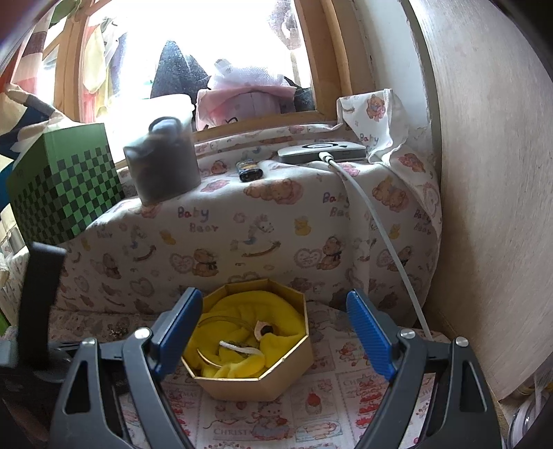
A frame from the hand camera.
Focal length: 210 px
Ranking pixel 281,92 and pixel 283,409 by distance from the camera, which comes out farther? Pixel 281,92.
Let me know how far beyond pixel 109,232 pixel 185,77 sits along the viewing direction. 28.8 centimetres.
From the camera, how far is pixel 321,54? 23.8 centimetres.
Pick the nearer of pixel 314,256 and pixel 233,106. Pixel 314,256.
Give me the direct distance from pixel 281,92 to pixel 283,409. 43.4 centimetres.
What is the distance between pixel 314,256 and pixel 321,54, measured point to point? 30.8 centimetres.
